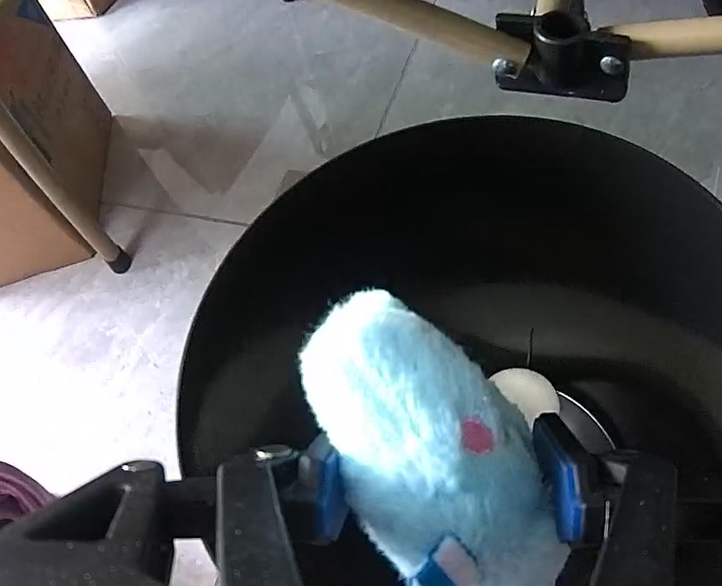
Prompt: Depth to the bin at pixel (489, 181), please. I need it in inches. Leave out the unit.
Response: 10.4

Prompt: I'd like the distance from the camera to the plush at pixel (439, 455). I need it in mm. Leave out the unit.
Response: 108

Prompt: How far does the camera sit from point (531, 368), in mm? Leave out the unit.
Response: 434

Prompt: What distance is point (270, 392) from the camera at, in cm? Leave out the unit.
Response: 25.9

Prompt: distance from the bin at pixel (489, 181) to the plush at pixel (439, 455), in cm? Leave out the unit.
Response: 17.9

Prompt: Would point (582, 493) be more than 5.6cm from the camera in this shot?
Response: yes

